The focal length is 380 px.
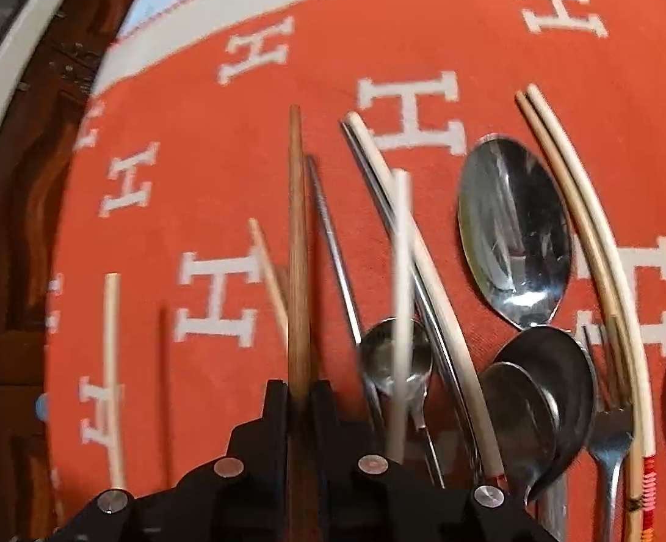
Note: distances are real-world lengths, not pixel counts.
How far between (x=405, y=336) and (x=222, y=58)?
0.20 metres

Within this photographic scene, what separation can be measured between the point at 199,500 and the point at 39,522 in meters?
0.41

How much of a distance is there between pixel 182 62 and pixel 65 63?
27.6 cm

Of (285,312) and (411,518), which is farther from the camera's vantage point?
(285,312)

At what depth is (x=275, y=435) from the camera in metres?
0.09

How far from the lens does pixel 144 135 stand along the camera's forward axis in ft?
0.71

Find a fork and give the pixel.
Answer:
(610, 433)

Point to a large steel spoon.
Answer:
[513, 231]

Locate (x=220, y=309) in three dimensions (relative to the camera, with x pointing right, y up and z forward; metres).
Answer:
(-0.052, -0.017, 0.166)

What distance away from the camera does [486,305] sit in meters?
0.13

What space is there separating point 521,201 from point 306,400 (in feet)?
0.32

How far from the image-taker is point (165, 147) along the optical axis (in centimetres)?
20.4

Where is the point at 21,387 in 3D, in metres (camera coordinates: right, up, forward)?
(-0.318, -0.113, 0.271)

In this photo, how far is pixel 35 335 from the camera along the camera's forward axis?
11.83 inches

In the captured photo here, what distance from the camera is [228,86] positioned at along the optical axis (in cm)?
19.5

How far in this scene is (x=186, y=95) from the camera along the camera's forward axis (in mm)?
208

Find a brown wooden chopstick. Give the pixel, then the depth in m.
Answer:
(296, 249), 0.136 m

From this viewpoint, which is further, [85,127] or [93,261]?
[85,127]

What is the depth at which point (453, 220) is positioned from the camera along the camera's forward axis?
138mm

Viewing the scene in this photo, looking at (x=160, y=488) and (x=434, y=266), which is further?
(x=160, y=488)
